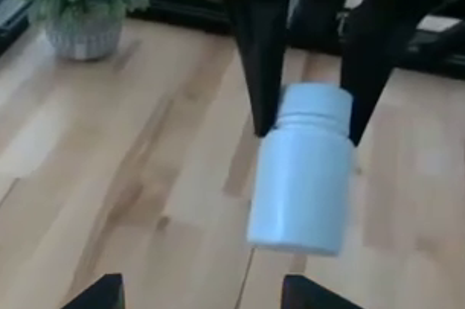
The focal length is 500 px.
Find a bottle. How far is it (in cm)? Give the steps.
Position in the image: (299, 206)
Edge pixels: (293, 252), (318, 82)
Size in pixels = sqrt((318 - 293)^2 + (252 - 82)^2) = 172 px
Physical size ≈ 7.4 cm
Depth = focal length * physical size / size in pixels = 500 * 7.4 / 172 = 21.5 cm
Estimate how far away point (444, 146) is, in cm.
51.9
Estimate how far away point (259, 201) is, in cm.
21.8
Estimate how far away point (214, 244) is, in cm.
43.2
